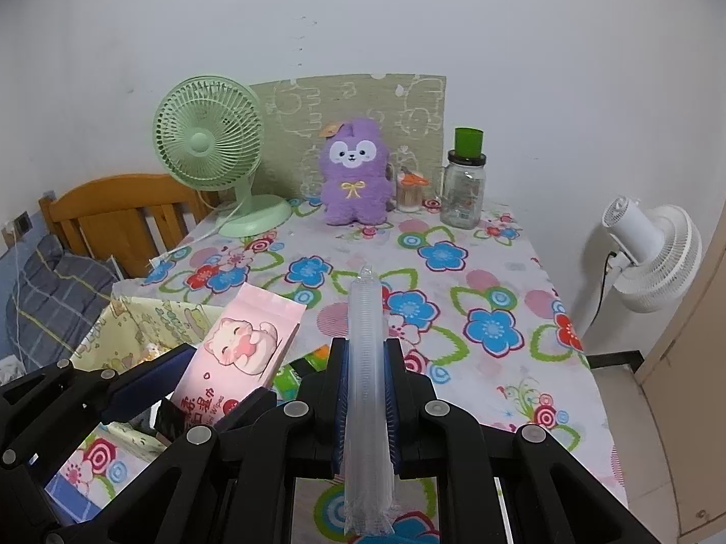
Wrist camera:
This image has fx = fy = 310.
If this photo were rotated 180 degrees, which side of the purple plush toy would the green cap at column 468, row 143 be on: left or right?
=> left
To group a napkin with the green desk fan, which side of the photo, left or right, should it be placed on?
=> left
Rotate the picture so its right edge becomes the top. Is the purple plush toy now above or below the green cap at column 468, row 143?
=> below
